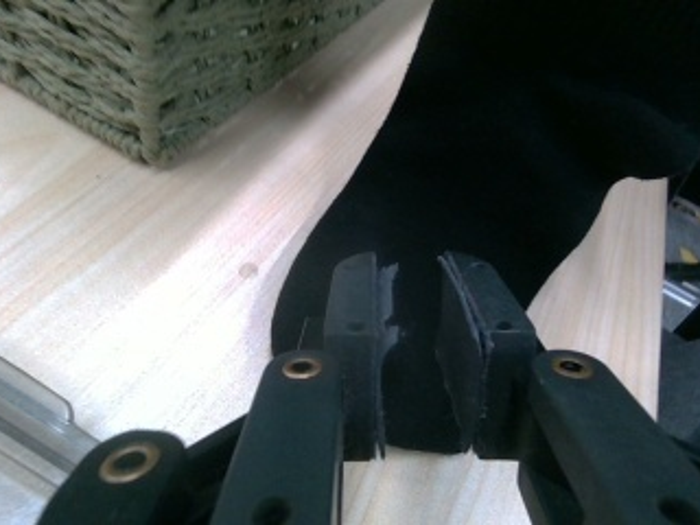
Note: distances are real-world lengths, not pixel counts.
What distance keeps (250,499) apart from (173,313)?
0.10 m

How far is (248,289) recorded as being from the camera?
0.508 feet

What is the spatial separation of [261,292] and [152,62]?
0.08 meters

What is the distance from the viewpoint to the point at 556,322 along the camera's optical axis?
0.18m

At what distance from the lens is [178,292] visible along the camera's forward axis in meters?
0.15

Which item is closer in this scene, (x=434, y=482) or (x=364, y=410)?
(x=364, y=410)

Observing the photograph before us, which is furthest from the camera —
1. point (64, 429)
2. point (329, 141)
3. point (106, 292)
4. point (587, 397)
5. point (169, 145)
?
point (329, 141)

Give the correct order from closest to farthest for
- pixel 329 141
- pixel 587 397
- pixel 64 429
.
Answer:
1. pixel 587 397
2. pixel 64 429
3. pixel 329 141

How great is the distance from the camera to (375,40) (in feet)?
0.88

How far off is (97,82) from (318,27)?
0.373ft

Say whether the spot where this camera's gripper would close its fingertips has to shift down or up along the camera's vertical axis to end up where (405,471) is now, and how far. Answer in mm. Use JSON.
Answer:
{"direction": "down", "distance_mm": 52}

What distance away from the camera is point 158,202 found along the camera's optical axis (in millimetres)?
166

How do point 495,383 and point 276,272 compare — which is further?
point 276,272

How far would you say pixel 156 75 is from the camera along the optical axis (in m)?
0.14

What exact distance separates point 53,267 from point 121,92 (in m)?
0.06

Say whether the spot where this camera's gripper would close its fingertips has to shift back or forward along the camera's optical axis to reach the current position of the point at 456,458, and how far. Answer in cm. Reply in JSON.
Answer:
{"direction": "forward", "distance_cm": 2.7}

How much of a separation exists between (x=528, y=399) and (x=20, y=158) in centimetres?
17.4

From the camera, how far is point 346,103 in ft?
0.74

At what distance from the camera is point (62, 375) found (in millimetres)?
126

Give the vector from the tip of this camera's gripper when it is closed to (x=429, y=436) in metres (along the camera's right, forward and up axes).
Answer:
(0.009, 0.020, -0.042)

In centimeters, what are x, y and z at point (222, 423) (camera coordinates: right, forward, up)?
(-3.5, 12.9, -4.4)

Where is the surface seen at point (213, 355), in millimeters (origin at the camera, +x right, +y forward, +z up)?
(-40, 140, -27)

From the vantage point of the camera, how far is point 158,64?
14.4cm

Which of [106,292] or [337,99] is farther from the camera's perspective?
[337,99]

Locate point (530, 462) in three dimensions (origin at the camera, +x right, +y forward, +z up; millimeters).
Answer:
(28, 71, -31)

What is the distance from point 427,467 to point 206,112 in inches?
5.73

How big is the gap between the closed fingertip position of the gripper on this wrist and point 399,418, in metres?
0.04
